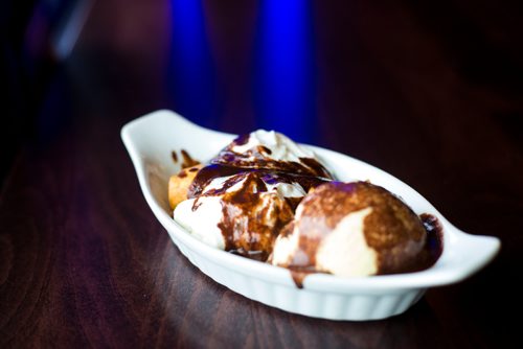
When the surface at (509, 194) and the surface at (353, 258) are compared by camera distance, the farther is the surface at (509, 194).
The distance between the camera and the white ceramic dish at (278, 280) comes out to 47.4 centimeters.
The surface at (464, 217) is at a depth of 61.4 centimeters.
